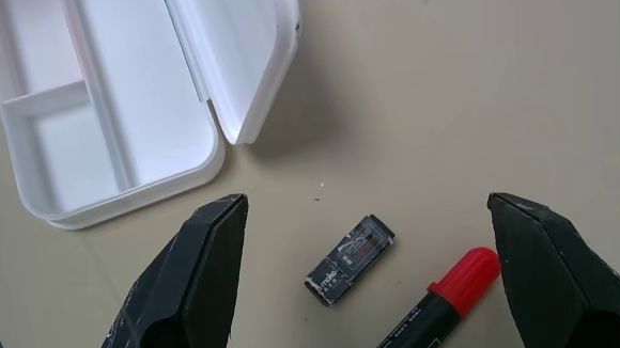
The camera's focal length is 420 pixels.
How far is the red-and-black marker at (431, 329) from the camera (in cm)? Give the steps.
Actual span ≈ 1.8 cm
Edge pixels: (411, 311), (444, 340)
Apparent span = √((444 - 411)² + (340 - 311)²) = 44 px
Depth = focal length × actual span / apparent span = 420 × 1.8 / 44 = 17.2 cm
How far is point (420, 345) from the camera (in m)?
0.175
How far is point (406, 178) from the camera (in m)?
0.208
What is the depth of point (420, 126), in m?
0.216
